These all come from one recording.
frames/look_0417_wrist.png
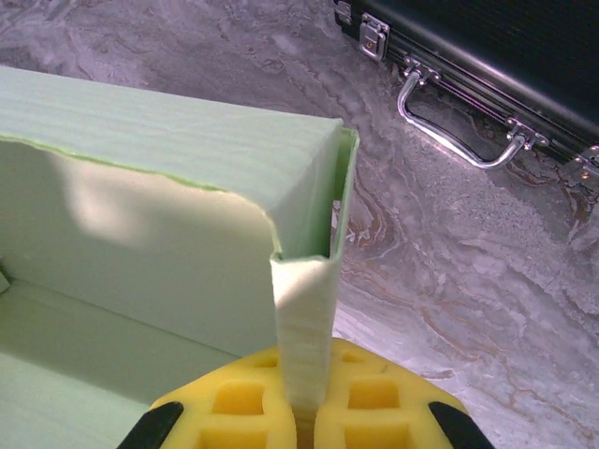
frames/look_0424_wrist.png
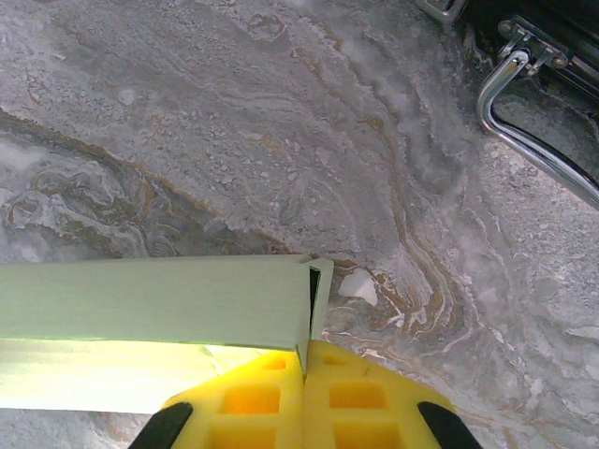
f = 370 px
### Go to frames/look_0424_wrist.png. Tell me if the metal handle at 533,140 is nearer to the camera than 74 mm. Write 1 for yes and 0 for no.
0

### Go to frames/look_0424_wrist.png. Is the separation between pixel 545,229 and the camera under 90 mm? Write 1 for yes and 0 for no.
0

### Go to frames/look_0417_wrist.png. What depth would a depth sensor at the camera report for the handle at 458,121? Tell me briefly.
Estimated at 313 mm.

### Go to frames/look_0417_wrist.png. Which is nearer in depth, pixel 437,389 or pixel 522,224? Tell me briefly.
Pretty sure it's pixel 437,389.

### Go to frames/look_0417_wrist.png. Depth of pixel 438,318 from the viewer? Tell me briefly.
279 mm from the camera.

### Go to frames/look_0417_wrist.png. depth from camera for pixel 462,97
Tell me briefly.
It's 297 mm away.

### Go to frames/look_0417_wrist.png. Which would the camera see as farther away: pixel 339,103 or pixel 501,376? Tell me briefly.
Pixel 339,103.

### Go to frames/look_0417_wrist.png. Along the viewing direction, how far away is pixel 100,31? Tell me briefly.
392 mm, roughly.

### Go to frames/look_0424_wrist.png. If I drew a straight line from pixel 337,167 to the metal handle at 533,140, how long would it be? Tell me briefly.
Just about 101 mm.

